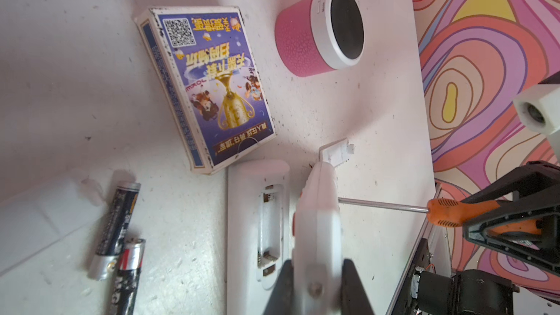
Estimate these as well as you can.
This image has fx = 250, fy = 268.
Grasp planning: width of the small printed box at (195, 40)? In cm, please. 5.9 cm
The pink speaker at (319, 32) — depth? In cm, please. 19.1 cm
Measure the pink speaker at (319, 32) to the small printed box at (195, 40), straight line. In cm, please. 8.9 cm
